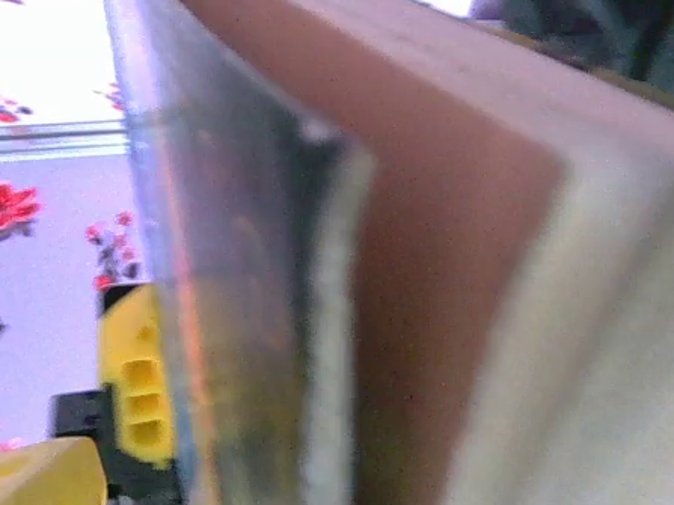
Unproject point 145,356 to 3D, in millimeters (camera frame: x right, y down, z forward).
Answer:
(-69, 37, 217)

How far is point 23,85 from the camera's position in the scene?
0.720 meters

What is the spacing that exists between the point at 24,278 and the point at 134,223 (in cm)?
16.0

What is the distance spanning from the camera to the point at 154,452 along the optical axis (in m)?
0.223

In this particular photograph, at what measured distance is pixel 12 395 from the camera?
77.9 cm

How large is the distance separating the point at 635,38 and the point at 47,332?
0.764 metres

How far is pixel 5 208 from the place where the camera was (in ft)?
2.701

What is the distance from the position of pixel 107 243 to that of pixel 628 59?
698mm

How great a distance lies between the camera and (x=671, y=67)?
0.263m

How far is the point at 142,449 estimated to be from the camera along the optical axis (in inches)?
8.73

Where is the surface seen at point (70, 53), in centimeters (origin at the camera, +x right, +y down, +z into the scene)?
(-29.9, -22.4, 66.1)

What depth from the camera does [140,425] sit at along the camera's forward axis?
8.83 inches

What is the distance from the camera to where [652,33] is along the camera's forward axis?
11.02 inches

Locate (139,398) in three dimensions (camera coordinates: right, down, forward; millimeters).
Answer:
(-72, 54, 221)

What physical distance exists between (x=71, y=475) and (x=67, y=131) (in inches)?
32.48

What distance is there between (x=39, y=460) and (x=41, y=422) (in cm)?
78.7

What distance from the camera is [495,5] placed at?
597mm
